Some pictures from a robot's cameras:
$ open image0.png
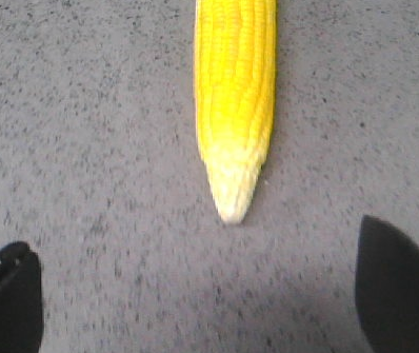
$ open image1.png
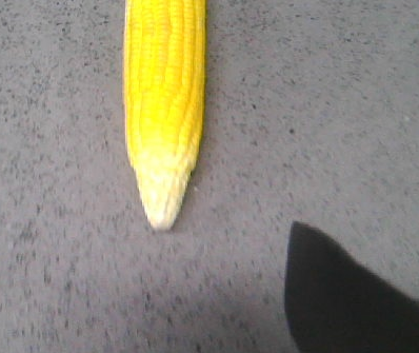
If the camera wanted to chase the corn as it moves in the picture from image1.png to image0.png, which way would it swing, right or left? right
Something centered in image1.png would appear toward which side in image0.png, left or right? right
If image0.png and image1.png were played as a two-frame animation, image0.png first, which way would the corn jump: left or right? left
